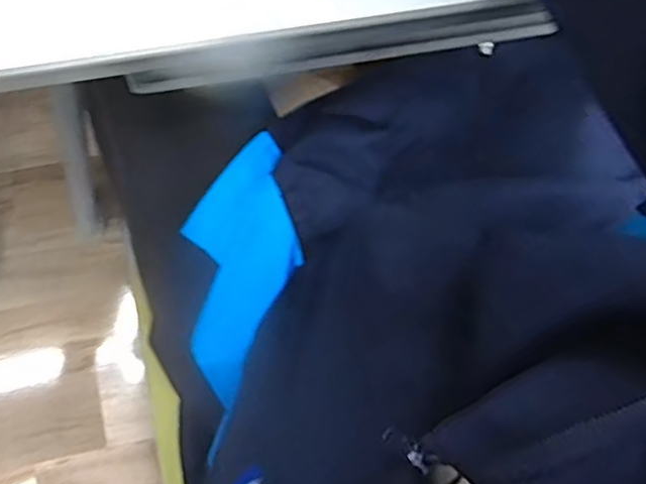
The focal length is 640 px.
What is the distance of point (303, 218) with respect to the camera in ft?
1.60

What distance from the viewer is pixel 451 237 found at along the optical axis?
0.46m

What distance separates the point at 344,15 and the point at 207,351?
24.7 centimetres

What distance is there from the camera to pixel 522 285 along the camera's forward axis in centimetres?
41.3

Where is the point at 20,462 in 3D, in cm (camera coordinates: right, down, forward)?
(-39.4, 28.6, 83.6)

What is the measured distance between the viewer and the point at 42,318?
868 millimetres

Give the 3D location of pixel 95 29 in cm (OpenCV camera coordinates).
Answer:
(-12.8, -12.0, 33.5)

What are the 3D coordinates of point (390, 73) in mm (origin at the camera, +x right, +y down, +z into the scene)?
(56, -149, 574)

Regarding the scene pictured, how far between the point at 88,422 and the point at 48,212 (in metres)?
0.29

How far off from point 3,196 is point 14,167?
0.04 meters

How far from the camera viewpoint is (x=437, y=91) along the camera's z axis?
1.870 ft

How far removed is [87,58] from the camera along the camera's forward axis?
33.3cm

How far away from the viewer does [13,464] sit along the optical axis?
32.82 inches

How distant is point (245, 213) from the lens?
1.590ft

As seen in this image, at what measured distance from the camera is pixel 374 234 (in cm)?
45.9
